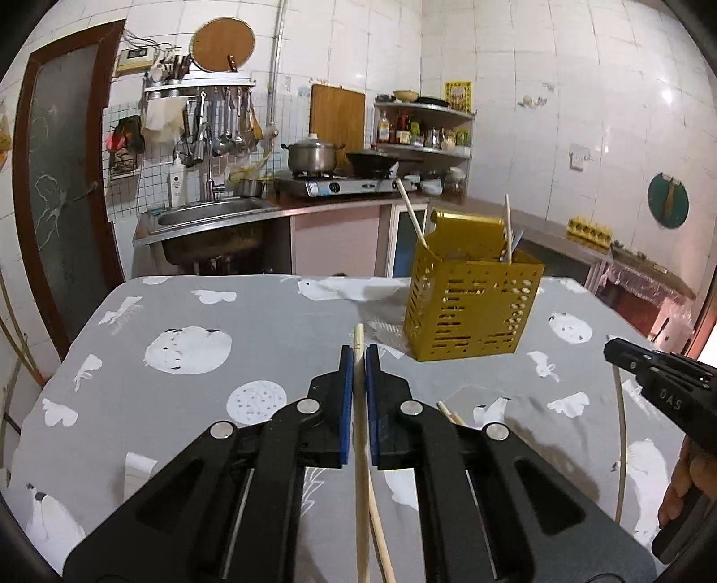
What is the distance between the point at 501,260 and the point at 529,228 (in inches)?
42.10

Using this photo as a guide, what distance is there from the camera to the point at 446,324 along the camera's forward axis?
1.000ft

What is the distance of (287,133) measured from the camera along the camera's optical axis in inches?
56.28

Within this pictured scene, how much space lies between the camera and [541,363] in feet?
1.02

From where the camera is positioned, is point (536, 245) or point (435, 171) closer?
point (536, 245)

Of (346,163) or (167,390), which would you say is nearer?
(167,390)

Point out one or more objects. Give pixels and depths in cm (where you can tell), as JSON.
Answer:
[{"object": "pale wooden chopstick", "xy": [359, 431], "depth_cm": 10.1}, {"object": "sink", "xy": [210, 215]}, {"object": "yellow perforated utensil holder", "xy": [469, 309], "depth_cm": 29.7}]

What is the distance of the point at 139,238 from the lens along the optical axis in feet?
2.26

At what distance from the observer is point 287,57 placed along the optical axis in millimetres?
1188

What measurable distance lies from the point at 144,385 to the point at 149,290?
0.23 metres

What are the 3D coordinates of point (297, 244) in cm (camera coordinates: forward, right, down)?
(116.1, -25.9, -17.7)

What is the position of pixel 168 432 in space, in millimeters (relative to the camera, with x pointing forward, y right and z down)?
(187, -178, 137)

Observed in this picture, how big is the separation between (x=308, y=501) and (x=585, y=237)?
168.6 centimetres

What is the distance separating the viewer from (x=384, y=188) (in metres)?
1.42

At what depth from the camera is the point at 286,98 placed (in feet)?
4.34

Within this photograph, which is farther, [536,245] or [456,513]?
[536,245]

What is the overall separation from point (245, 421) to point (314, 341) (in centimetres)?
14.0

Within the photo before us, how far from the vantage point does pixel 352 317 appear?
15.33 inches
